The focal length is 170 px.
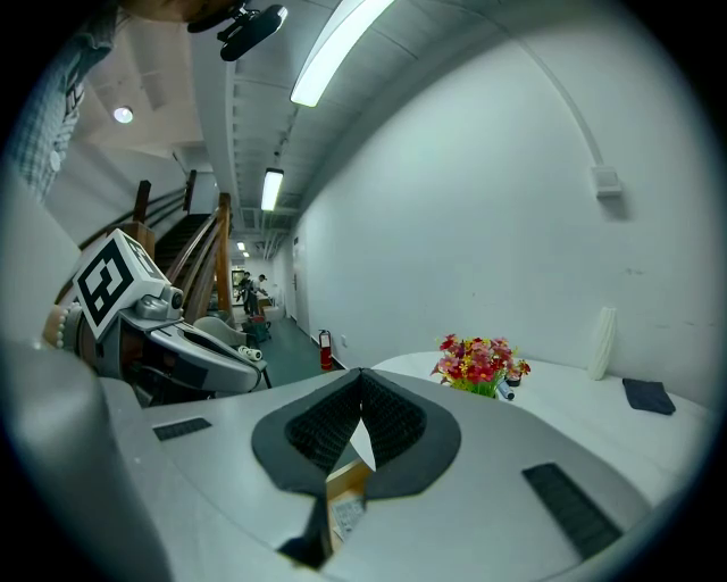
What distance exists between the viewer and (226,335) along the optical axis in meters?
1.19

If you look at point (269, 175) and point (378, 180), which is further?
point (269, 175)

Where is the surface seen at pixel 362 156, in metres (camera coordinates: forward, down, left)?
(1.242, -1.101, 0.007)

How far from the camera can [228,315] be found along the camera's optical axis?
1.90 metres

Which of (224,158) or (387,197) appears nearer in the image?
(387,197)

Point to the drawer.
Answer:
(344, 488)

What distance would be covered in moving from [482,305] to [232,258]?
17.633ft

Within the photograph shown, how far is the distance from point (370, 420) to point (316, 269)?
2.39 meters

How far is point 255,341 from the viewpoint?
1286mm

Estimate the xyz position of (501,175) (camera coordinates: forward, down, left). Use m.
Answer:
(0.480, -0.424, -0.522)

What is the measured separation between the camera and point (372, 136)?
111.7cm

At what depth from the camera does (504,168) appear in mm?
462

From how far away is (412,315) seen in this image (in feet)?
3.05

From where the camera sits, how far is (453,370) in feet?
0.81

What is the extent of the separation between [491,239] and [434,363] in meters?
0.51

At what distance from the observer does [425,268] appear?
2.758 feet

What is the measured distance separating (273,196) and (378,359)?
258.7 cm

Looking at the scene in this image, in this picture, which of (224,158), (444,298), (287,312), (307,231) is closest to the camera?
(444,298)
